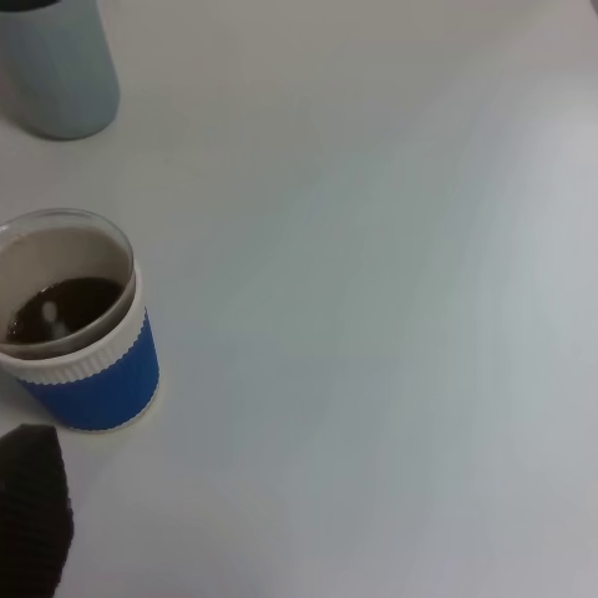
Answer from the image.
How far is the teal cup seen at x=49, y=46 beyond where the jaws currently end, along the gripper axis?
about 14.6 inches
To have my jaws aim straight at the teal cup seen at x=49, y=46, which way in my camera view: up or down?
up
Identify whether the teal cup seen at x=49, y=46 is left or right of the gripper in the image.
left
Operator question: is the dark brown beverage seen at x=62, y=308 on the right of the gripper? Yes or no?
no
